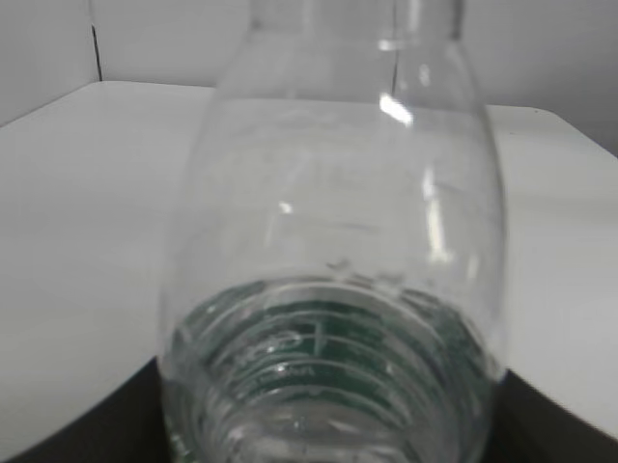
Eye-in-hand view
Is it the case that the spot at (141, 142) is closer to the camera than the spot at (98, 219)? no
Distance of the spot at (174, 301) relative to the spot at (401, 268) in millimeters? 133
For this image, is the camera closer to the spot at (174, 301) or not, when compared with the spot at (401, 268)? yes
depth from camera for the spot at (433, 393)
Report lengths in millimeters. 111
